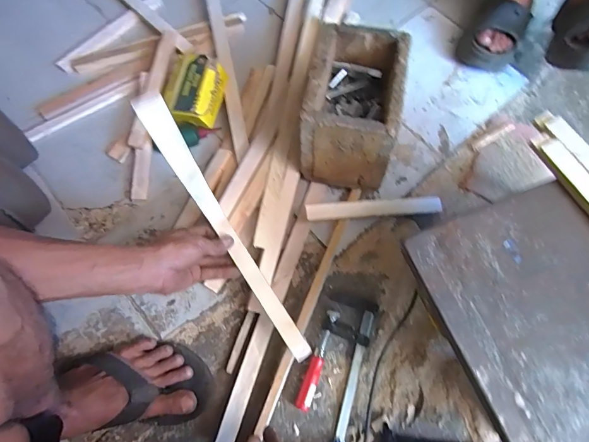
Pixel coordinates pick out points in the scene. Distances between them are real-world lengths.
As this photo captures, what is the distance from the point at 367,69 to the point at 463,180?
0.286 m

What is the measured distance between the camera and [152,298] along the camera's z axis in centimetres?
57.6

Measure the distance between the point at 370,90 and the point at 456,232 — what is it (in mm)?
323

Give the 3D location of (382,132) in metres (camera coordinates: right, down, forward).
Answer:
(0.119, -0.120, 0.483)

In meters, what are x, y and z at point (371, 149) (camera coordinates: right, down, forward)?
(0.112, -0.103, 0.520)

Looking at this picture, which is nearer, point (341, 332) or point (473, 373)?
point (473, 373)

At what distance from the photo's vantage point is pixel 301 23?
746 mm

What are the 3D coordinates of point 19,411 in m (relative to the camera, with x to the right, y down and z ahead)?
(-0.261, 0.181, 0.340)

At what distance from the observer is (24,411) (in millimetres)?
351

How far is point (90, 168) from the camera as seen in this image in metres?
0.666

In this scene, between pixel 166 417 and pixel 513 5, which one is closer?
pixel 166 417

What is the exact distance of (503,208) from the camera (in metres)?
0.399

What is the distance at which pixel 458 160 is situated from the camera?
0.701m

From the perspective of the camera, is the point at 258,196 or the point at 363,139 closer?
the point at 363,139

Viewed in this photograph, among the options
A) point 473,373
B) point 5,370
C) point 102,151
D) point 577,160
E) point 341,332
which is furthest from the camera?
point 102,151

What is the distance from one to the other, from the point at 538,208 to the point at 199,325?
495 millimetres

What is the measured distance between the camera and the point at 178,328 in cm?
56.9

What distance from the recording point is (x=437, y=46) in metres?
0.789

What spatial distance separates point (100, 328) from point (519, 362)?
1.842ft

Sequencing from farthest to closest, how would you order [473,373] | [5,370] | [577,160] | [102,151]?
[102,151] → [577,160] → [473,373] → [5,370]

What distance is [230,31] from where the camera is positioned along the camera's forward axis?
30.20 inches

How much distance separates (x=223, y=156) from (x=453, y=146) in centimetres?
44.8

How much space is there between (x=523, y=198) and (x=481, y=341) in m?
0.169
